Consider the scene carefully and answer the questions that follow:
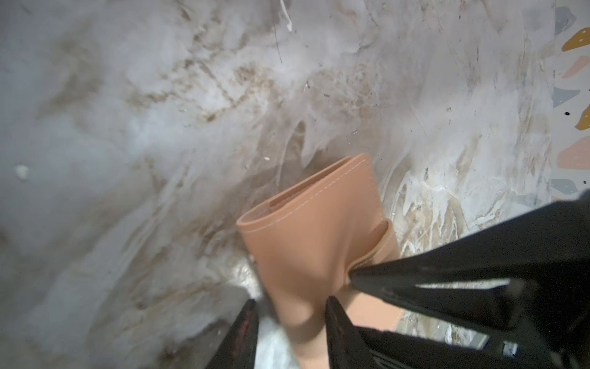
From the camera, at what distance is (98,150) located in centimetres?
6.8

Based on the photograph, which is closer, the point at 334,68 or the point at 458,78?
the point at 334,68

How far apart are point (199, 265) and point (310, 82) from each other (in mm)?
96

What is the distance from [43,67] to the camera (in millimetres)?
61

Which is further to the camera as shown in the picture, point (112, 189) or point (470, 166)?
point (470, 166)

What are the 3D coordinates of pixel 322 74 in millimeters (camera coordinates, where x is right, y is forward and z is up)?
(16, 109, 59)

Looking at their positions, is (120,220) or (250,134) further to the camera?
(250,134)

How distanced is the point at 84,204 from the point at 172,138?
33mm

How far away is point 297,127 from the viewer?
0.104m

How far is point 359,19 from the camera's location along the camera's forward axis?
0.119 metres

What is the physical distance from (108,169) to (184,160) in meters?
0.023

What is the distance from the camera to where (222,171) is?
87mm

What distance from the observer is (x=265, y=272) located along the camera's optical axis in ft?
0.282

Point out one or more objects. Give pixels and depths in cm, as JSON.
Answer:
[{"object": "card holder", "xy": [307, 230], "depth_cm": 8.8}]

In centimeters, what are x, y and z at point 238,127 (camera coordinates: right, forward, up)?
(-2.3, 8.9, 2.7)

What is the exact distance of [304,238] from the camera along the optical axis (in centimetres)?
8.7

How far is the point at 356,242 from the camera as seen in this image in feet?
0.345

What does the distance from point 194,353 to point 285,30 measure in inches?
5.48
